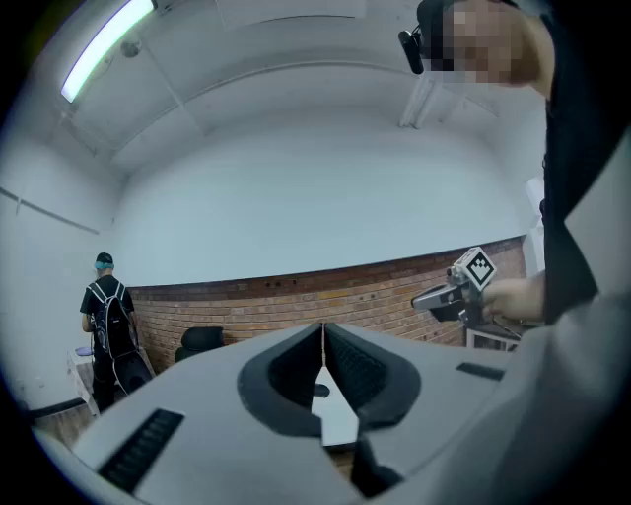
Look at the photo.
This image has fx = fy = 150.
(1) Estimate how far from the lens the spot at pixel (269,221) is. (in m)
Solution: 0.967 m
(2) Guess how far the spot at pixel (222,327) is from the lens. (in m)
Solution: 0.866 m
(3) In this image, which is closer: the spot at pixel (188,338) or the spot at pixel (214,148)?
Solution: the spot at pixel (188,338)
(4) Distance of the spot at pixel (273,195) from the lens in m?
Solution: 1.006 m
